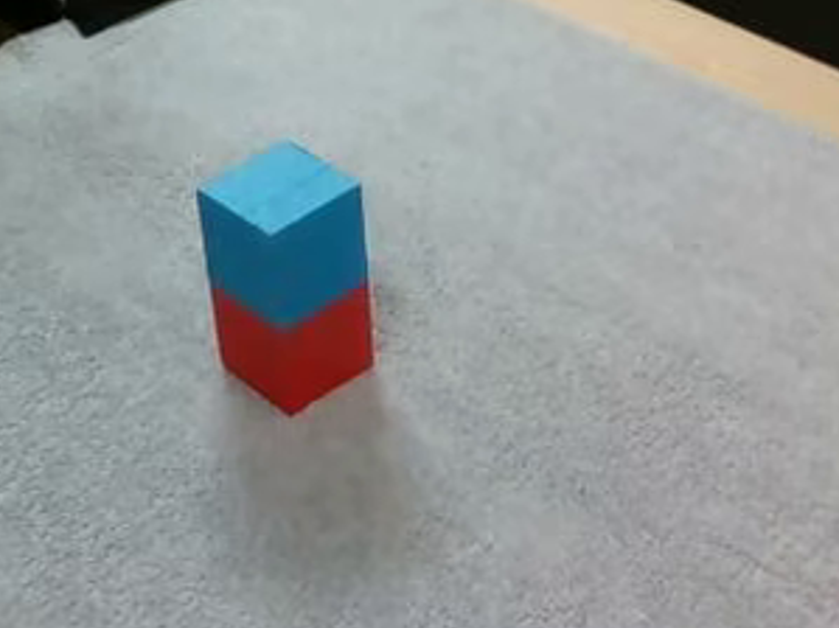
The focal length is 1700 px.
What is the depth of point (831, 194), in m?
0.651
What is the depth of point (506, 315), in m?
0.616
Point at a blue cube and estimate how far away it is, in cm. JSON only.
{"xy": [284, 234], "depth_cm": 54.1}
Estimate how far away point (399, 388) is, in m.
0.591
